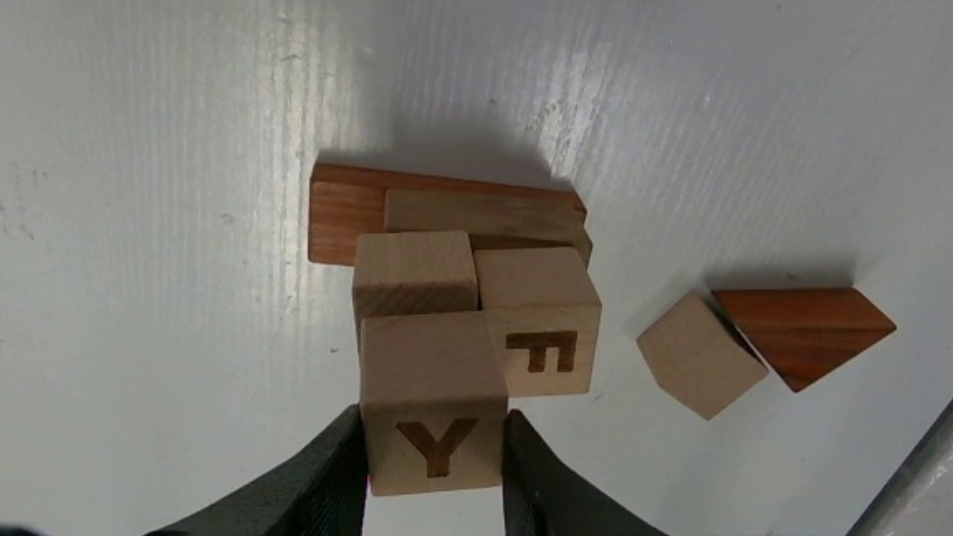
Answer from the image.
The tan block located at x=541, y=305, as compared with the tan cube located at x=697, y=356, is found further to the left in the image.
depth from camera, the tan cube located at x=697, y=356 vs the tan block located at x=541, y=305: farther
